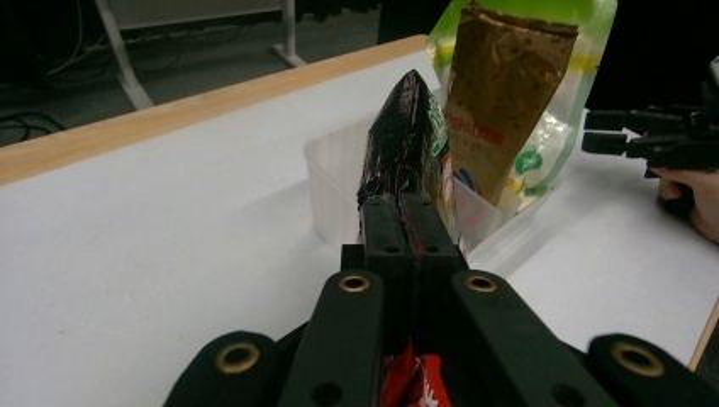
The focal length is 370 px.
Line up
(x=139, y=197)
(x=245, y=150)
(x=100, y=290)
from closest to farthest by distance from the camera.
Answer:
(x=100, y=290) → (x=139, y=197) → (x=245, y=150)

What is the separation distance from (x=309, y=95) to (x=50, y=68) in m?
1.67

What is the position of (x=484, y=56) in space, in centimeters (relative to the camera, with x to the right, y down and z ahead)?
(9.2, -10.9, 27.1)

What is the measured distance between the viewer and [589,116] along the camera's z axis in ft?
1.42

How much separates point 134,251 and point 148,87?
155.2 centimetres

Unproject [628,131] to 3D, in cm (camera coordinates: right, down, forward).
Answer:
(35.1, -9.5, 47.8)

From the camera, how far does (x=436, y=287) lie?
0.267ft

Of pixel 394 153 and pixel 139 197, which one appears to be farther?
pixel 139 197

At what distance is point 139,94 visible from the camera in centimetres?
147.6

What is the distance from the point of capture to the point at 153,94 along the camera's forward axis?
60.58 inches

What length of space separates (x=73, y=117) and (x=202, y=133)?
4.437ft

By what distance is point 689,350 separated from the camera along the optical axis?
310 millimetres

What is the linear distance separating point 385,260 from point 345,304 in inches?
0.69

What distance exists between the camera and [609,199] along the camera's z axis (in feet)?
1.42

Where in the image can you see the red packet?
(429,384)

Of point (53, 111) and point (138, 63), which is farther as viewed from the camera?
point (138, 63)

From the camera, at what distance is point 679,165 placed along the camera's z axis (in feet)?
1.18

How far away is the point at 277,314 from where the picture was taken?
0.943ft
